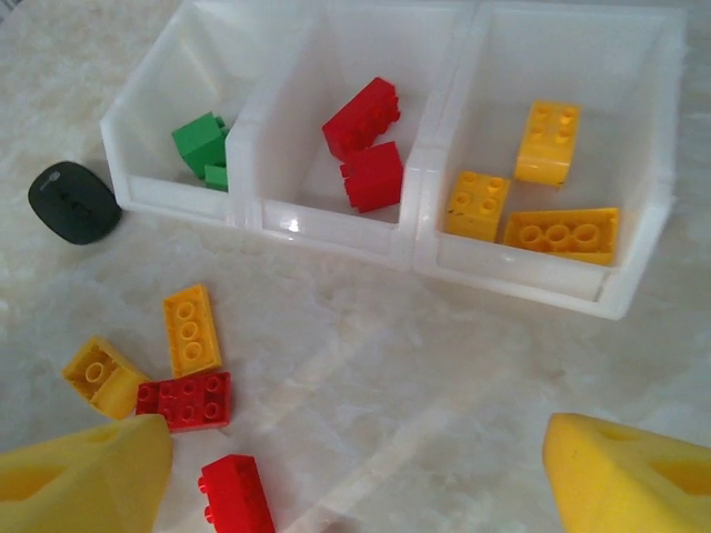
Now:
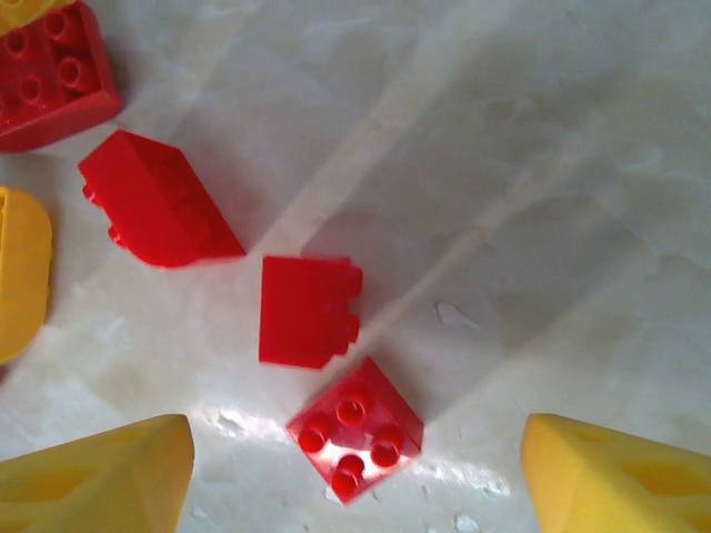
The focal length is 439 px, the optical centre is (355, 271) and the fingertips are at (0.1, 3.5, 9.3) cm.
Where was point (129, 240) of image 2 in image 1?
[216, 519]
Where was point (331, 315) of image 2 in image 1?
out of view
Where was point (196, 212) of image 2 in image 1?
[254, 503]
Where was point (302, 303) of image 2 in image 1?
out of view
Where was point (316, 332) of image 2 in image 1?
out of view
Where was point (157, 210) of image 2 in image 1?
[238, 506]
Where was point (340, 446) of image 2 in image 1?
out of view
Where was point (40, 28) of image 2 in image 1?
[204, 383]
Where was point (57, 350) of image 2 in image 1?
out of view
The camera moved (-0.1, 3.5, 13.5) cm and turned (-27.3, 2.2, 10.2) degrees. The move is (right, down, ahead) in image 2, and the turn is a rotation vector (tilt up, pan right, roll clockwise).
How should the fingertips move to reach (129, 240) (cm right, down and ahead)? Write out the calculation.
Same point in image 1: (216, 519)
Lens distortion: small
With the camera's turn undone = (216, 519) rotated by (27.3, -2.2, -10.2) degrees = (241, 308)
Shift in x = 241 − 129 = 112 px
Pixels from centre = 241 − 355 = -114 px
Depth = (focal length × move right − pixels from centre × move ahead) / shift = (439 × (-0.1) − (-114) × 13.5) / 112 = (-43.9 − (-1539)) / 112 = 1495.1 / 112 = 13.3 cm
Right of the camera = (x − centre x) × depth / focal length = (129 − 355) × 13.3 / 439 = -6.8 cm
Down from the camera = (y − centre y) × depth / focal length = (240 − 271) × 13.3 / 439 = -0.9 cm
From the fingertips = (right, down, depth) − fingertips = (-6.8, -0.9, 13.3) − (0.1, 3.5, 9.3) = (-6.9, -4.4, 4.0) cm
Between the fingers? no
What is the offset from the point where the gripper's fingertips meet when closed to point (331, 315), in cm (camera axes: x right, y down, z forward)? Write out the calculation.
Same point in image 1: out of view, so can't triangulate
Estimated depth ≈ 12.4 cm
Right of the camera = (x − centre x) × depth / focal length = (331 − 355) × 12.4 / 439 = -0.7 cm
Down from the camera = (y − centre y) × depth / focal length = (315 − 271) × 12.4 / 439 = 1.2 cm
From the fingertips = (right, down, depth) − fingertips = (-0.7, 1.2, 12.4) − (0.1, 3.5, 9.3) = (-0.8, -2.3, 3.1) cm
Between the fingers? no
